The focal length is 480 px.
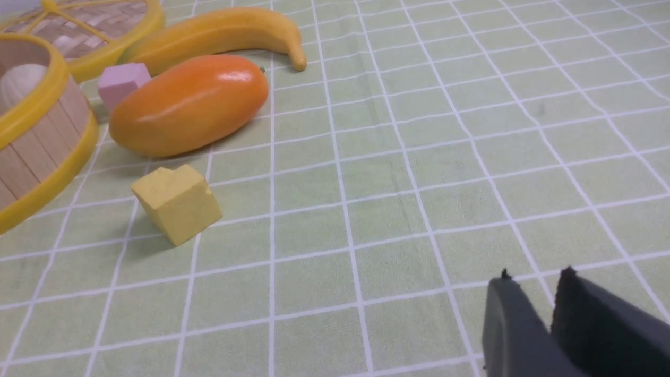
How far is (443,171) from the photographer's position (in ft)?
1.05

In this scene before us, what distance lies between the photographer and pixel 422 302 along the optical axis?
25.1 cm

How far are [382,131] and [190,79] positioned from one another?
0.14m

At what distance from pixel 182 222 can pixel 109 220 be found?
0.07 metres

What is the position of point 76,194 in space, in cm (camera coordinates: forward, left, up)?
(36.4, 19.2, -0.5)

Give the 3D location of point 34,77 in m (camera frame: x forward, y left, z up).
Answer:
(0.375, 0.229, 0.084)

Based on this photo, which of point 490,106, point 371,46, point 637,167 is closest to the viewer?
point 637,167

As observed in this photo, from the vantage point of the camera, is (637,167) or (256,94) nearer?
(637,167)

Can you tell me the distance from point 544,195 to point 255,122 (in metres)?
0.23

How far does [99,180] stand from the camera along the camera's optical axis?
0.37 meters

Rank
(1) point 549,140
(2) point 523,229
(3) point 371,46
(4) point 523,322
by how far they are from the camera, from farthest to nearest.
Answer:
1. (3) point 371,46
2. (1) point 549,140
3. (2) point 523,229
4. (4) point 523,322

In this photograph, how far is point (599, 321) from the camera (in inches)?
3.77

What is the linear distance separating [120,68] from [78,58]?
0.357 ft

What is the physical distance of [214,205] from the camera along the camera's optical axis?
0.31m

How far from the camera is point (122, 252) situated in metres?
0.31

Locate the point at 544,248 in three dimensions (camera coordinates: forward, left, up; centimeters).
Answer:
(26.4, -11.6, -3.3)

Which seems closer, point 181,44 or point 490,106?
point 490,106

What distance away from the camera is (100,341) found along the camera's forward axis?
0.27 meters

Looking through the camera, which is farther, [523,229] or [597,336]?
[523,229]

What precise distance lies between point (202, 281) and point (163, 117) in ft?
0.42

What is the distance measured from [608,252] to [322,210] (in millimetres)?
166

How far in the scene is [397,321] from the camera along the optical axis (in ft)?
0.81

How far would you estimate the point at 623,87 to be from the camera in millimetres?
358
